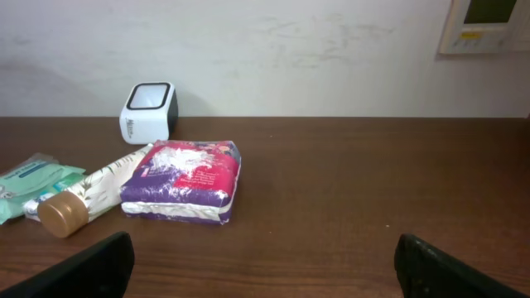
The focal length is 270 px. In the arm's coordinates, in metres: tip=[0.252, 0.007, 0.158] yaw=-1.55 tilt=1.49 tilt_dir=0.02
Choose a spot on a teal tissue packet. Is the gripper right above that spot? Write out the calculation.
Teal tissue packet: at (22, 182)
Spot straight below the gripper: below the picture
Offset right in the picture ≈ -0.311 m
Offset up in the picture ≈ 0.207 m
Picture right, in the arm's axes = (cos(yaw), sin(yaw)) = (cos(-1.55), sin(-1.55)) = (0.021, -1.000)
Picture up, in the arm's axes = (-sin(yaw), cos(yaw)) = (1.000, 0.021)
Move = offset right × picture right + offset up × picture up = -0.311 × (0.021, -1.000) + 0.207 × (1.000, 0.021) = (0.200, 0.315) m
Target = tip + move = (0.252, 0.007) + (0.200, 0.315) = (0.452, 0.322) m
Distance to move = √(0.200² + 0.315²) = 0.373 m
Lined up (within 0.02 m)? 0.373 ≥ 0.02, so no
